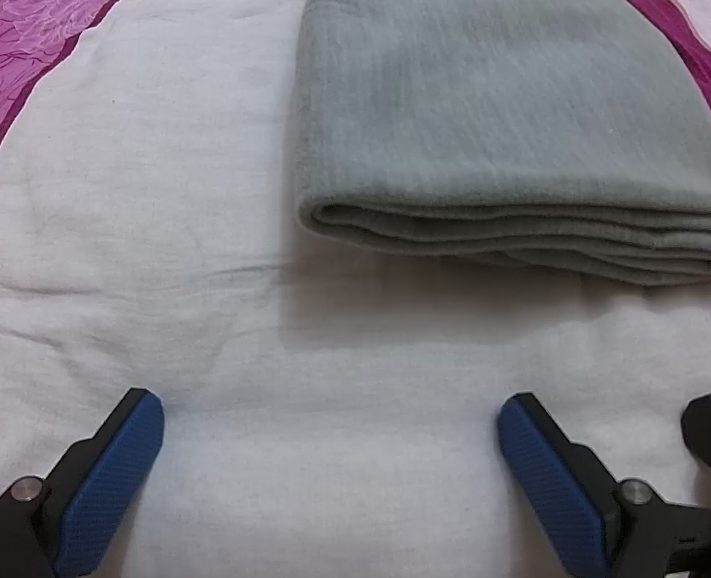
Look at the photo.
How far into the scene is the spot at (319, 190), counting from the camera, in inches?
3.4 inches
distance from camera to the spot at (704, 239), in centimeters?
10.6 centimeters
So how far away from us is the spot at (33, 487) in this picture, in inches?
2.4 inches
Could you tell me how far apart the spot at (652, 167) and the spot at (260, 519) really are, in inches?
5.3 inches
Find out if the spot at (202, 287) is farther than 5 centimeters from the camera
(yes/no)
yes
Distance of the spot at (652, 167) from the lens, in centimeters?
10.4 centimeters
